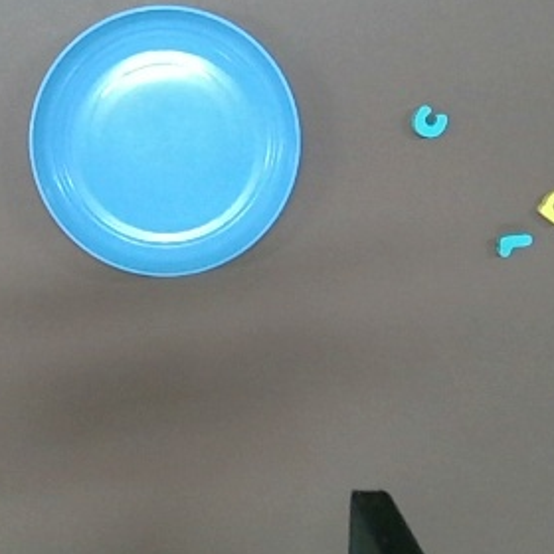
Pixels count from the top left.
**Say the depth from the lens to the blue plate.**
57.6 centimetres

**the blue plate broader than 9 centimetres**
yes

